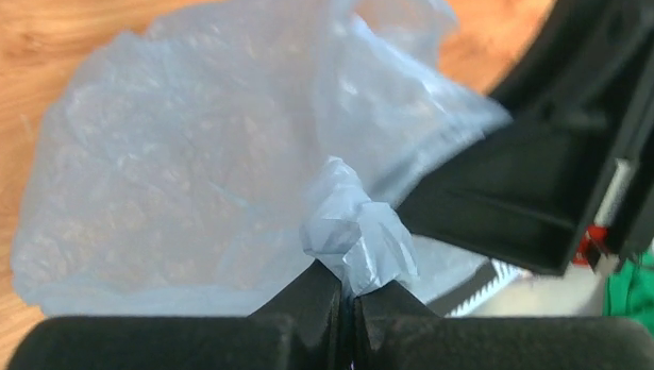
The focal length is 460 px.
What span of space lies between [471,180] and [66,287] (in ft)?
0.985

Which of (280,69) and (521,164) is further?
(280,69)

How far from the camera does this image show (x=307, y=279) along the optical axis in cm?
10.4

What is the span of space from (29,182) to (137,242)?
8.7cm

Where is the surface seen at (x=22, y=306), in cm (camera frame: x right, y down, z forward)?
(-22.8, 9.1, 35.3)

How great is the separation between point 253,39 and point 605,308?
61.6cm

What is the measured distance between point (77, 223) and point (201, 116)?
115 millimetres

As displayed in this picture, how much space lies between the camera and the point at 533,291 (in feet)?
1.918

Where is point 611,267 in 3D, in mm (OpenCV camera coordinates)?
(108, 31, 167)

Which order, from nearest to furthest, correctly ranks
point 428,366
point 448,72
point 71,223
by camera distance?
point 428,366 → point 71,223 → point 448,72

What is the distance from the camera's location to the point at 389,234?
110mm

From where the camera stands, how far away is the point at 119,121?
13.27 inches

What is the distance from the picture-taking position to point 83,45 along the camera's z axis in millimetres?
389

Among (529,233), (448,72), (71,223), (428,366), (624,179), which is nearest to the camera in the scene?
(428,366)

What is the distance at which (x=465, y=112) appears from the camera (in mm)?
178

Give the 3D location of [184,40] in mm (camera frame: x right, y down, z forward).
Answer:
(-104, -106, 341)

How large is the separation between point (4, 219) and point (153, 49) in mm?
171

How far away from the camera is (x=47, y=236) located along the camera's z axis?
0.328 metres

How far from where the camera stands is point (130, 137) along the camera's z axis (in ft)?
1.107

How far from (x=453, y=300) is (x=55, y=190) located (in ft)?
1.343

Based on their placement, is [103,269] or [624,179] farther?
[103,269]

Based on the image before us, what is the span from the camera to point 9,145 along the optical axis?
36.0 centimetres

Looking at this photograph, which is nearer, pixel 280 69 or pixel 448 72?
pixel 280 69
